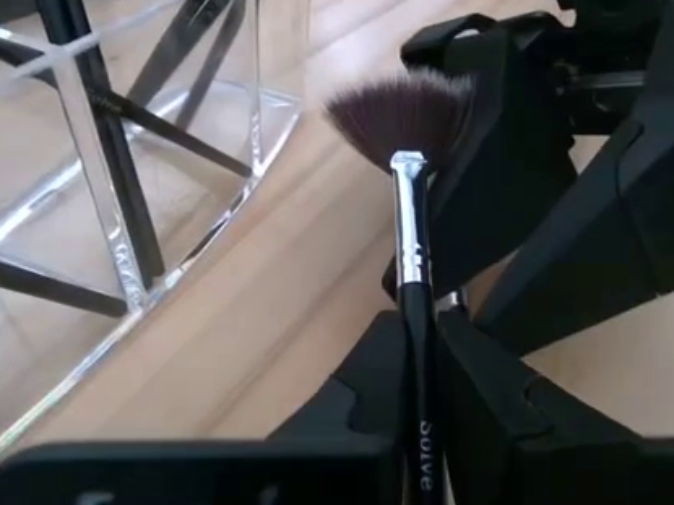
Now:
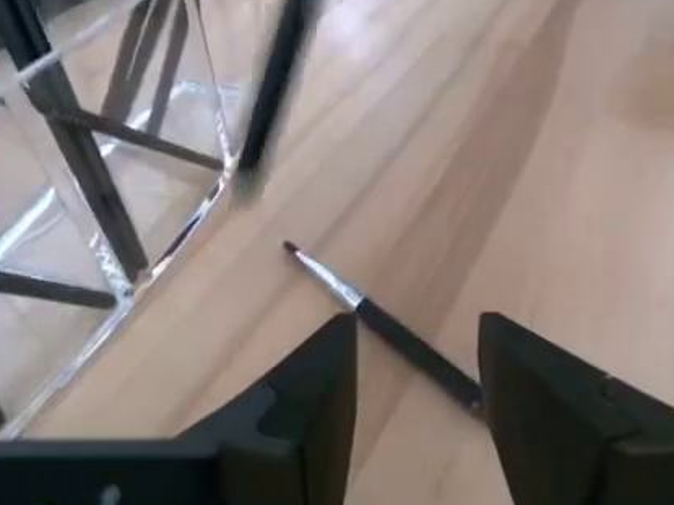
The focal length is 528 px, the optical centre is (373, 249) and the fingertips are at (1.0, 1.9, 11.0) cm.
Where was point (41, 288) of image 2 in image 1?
[44, 285]
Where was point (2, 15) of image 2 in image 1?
out of view
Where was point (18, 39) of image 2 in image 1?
[56, 6]
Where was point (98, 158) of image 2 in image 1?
[124, 146]
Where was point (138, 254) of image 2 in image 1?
[156, 259]
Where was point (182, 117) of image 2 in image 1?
[208, 117]
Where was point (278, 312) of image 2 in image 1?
[301, 340]
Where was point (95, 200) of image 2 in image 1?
[119, 190]
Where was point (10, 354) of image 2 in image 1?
out of view
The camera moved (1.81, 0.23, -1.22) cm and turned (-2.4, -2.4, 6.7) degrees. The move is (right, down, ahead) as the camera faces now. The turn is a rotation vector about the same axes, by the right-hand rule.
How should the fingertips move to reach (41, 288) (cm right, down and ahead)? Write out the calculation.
Match in image 1: (44, 285)
Lens distortion: small
Corrected for the turn = (44, 285) rotated by (2.4, 2.4, -6.7) degrees = (80, 298)
Parallax in x = 80 - 41 = 39 px
Pixels from centre = 80 - 373 = -293 px
Depth = (focal length × move right - pixels from centre × move ahead) / parallax = (528 × 1.81 - (-293) × (-1.22)) / 39 = (955.68 - 357.46) / 39 = 598.22 / 39 = 15.3 cm
Right of the camera = (x - centre x) × depth / focal length = (41 - 373) × 15.3 / 528 = -9.6 cm
Down from the camera = (y - centre y) × depth / focal length = (288 - 249) × 15.3 / 528 = 1.1 cm
From the fingertips = (right, down, depth) - fingertips = (-9.6, 1.1, 15.3) - (1.0, 1.9, 11.0) = (-10.6, -0.8, 4.3) cm
Between the fingers? no
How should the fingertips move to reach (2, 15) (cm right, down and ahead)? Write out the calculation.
Match in image 1: out of view, so can't triangulate
Depth ≈ 15.4 cm
Right of the camera ≈ -11.0 cm
Down from the camera ≈ -6.9 cm
From the fingertips = (right, down, depth) - fingertips = (-11.0, -6.9, 15.4) - (1.0, 1.9, 11.0) = (-12.0, -8.8, 4.4) cm
Between the fingers? no
